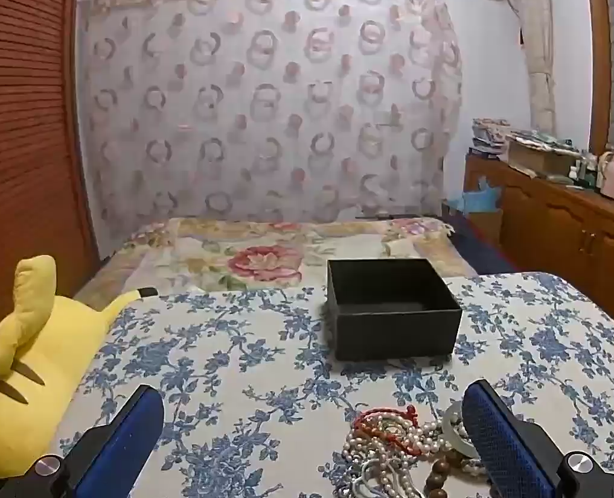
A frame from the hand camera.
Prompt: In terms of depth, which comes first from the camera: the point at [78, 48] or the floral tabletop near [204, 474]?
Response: The floral tabletop near [204, 474].

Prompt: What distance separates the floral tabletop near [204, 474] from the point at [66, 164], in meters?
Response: 1.21 m.

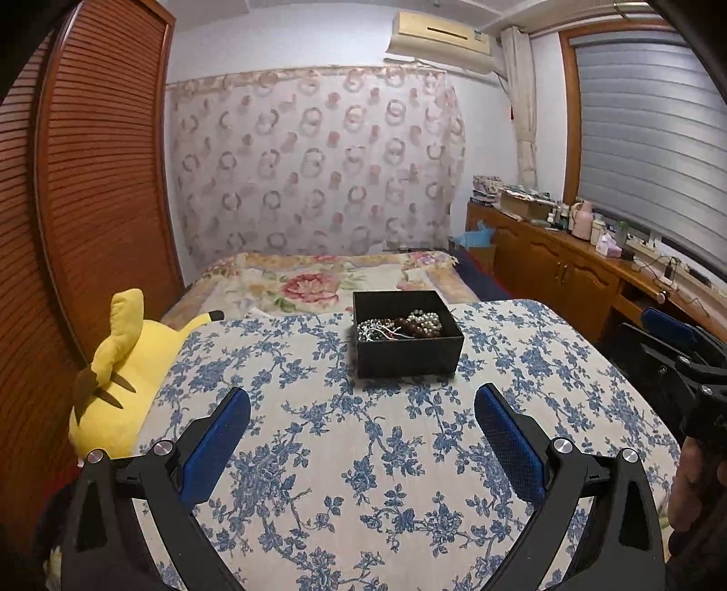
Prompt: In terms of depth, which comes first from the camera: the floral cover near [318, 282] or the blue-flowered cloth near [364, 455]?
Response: The blue-flowered cloth.

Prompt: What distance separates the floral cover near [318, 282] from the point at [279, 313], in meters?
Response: 0.30 m.

